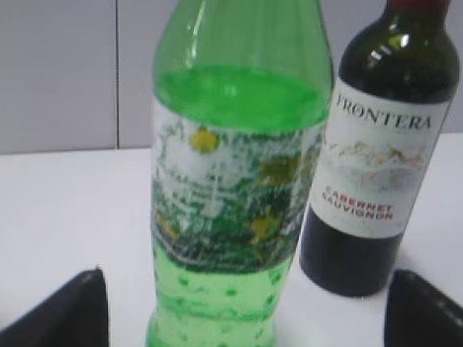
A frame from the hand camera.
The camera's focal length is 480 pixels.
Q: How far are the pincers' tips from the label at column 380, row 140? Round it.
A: Approx. 6 inches.
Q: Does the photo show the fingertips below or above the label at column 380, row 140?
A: Below.
